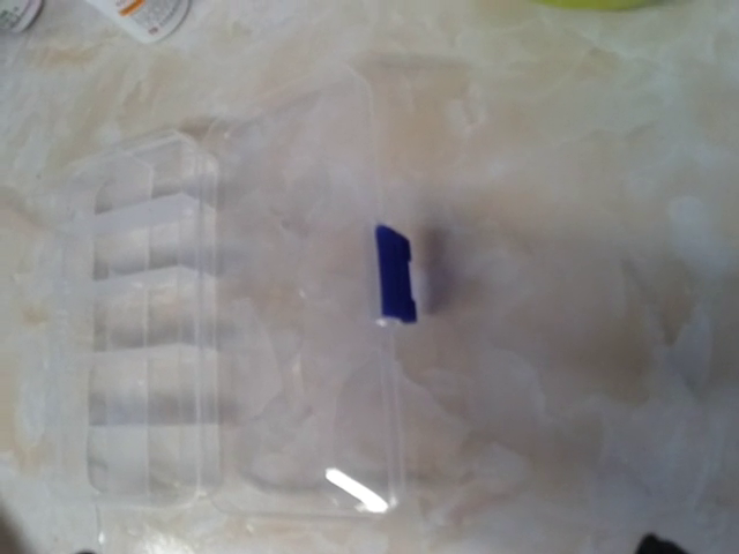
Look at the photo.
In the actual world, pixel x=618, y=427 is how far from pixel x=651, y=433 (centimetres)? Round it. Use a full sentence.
From pixel x=618, y=427 to pixel x=651, y=433 it is 1 centimetre.
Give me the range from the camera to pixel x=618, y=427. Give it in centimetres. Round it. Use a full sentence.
The estimated depth of pixel x=618, y=427 from the camera is 15 centimetres.
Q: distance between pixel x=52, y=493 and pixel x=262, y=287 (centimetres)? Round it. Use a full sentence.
A straight line from pixel x=52, y=493 to pixel x=262, y=287 would be 12 centimetres long.
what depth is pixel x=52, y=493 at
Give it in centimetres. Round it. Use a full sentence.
Pixel x=52, y=493 is at a depth of 21 centimetres.
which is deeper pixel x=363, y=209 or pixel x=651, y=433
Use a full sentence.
Checking pixel x=363, y=209 against pixel x=651, y=433, the farther from the camera turns out to be pixel x=363, y=209.
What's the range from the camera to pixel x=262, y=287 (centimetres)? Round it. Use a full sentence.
Pixel x=262, y=287 lies at roughly 19 centimetres from the camera.
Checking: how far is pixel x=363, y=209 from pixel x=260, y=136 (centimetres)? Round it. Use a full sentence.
The estimated distance from pixel x=260, y=136 to pixel x=363, y=209 is 5 centimetres.
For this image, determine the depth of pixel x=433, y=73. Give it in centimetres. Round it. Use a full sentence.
Seen from the camera, pixel x=433, y=73 lies at a depth of 19 centimetres.
